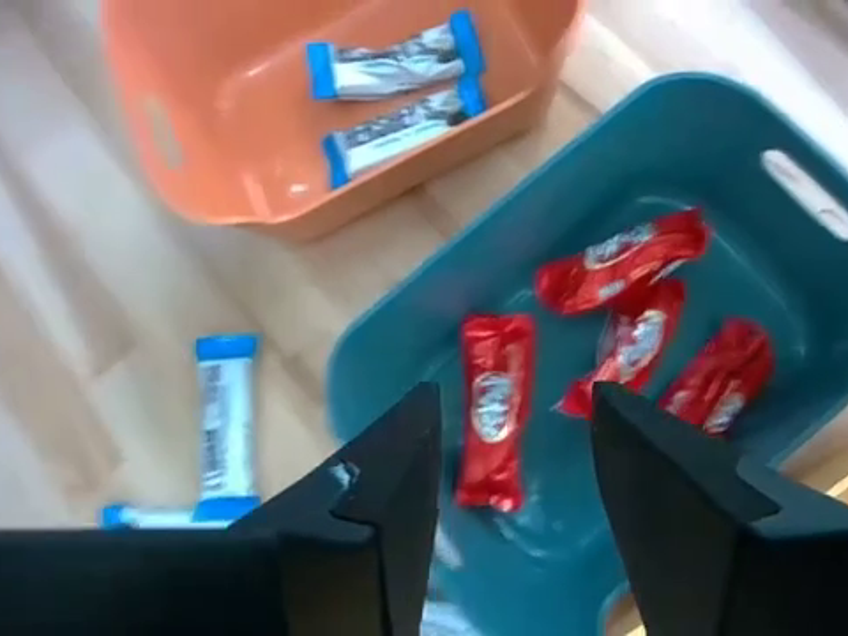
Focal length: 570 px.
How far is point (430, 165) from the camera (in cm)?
28.3
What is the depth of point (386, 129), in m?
0.31
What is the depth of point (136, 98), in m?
0.26
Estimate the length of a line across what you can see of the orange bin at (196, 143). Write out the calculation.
Real size ~ 18.8 cm
Opposite edges: (126, 119), (534, 119)
Size in pixels = 534 - 126 = 408 px
